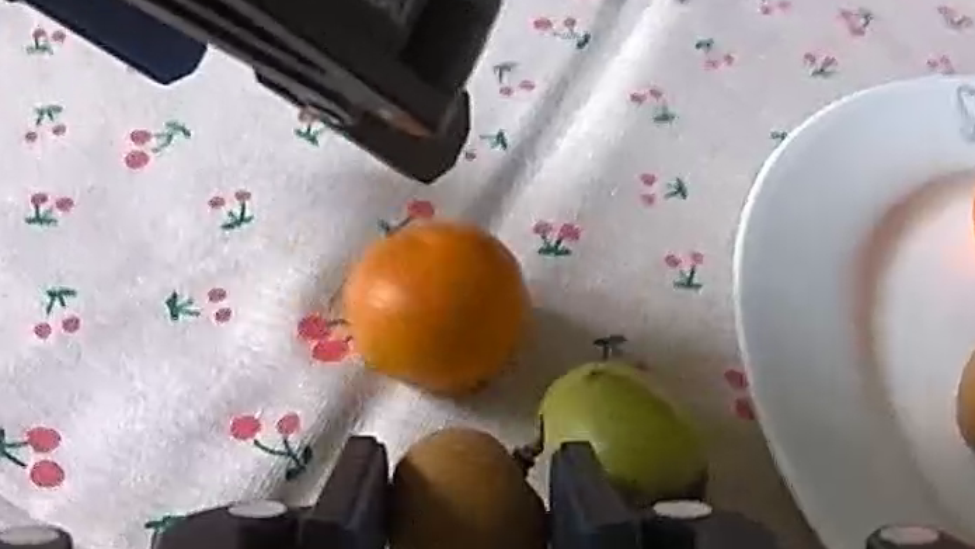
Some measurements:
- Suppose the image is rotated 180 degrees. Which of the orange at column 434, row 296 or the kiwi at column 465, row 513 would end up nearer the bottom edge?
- the orange
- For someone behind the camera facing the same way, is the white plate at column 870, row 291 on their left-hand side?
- no
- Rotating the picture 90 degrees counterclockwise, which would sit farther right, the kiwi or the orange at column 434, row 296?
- the kiwi
